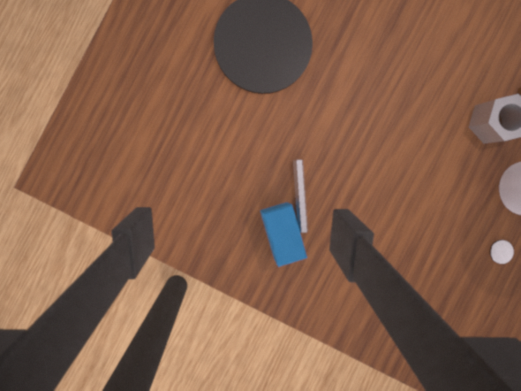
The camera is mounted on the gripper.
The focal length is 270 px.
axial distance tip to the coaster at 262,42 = 132 mm
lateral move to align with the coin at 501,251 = right 254 mm
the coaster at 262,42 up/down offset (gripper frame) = up 127 mm
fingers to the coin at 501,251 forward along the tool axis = 98 mm
